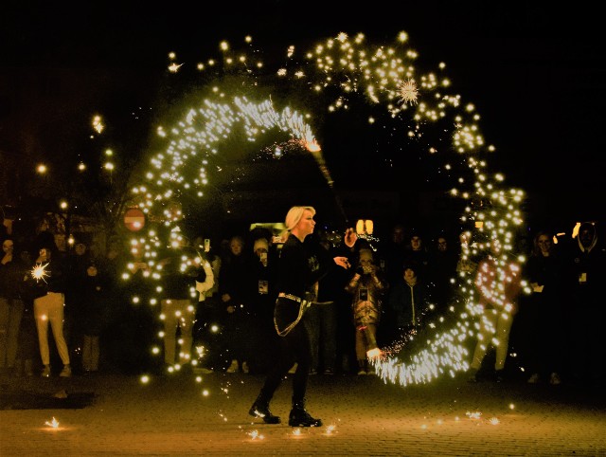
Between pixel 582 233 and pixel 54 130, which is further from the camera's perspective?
pixel 54 130

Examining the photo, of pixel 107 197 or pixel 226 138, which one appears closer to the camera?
pixel 226 138

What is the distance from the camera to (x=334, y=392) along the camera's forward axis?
38.1ft

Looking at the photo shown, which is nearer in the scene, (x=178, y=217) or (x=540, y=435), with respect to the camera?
(x=540, y=435)

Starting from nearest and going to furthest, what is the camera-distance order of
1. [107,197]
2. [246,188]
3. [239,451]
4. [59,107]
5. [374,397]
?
1. [239,451]
2. [374,397]
3. [107,197]
4. [246,188]
5. [59,107]

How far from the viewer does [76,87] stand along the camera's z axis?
3794 centimetres

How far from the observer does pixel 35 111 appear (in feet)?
117

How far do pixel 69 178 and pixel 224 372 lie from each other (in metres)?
6.83

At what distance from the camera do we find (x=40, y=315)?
13.5m

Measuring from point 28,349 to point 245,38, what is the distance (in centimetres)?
558

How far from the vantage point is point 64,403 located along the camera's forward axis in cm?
1055

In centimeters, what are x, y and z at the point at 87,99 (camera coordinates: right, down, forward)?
(-572, -343, 2441)

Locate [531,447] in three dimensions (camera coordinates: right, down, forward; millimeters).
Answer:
(1954, 1865, 7852)

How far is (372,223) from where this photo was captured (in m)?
18.6

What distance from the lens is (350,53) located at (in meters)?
12.4

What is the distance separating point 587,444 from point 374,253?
6149 millimetres

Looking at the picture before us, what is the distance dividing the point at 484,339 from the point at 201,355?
14.1ft

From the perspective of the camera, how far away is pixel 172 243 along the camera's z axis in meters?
13.4

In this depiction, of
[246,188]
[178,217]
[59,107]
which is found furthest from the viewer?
[59,107]

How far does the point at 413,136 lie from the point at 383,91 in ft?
4.86

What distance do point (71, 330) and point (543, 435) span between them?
26.6 ft

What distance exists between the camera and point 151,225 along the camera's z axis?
13.8 metres

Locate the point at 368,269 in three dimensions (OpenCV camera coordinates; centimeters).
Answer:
(95, 60, 1331)
